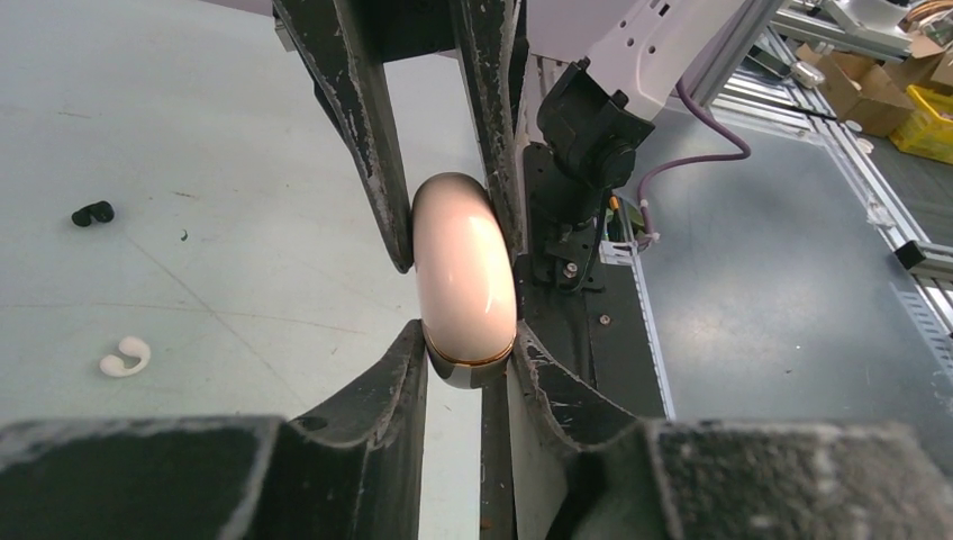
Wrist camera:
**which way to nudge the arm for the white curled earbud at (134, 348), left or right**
left

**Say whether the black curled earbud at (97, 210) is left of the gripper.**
Yes.

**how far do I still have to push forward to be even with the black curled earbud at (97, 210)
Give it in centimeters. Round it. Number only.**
19

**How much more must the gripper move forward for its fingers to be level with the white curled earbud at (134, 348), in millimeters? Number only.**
82

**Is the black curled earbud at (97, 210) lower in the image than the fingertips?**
No.

